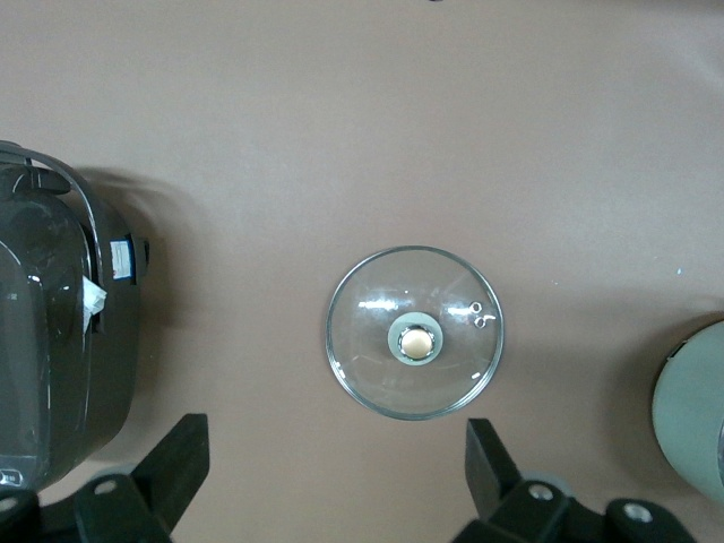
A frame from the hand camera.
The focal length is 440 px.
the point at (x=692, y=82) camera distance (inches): 21.9
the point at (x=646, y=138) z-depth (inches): 22.2
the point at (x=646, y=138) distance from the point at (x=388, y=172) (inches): 13.3
